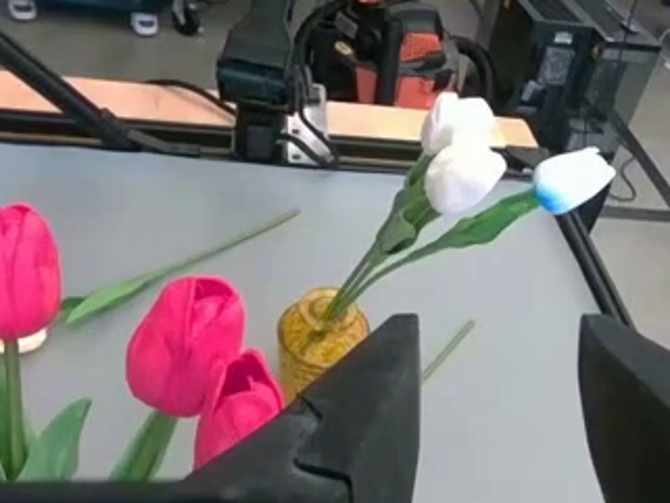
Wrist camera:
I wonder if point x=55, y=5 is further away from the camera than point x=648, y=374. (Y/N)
Y
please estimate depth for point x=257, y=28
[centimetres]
71.9 cm
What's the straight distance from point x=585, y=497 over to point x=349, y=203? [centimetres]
39.3 cm
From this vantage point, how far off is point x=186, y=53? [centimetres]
267.6 cm
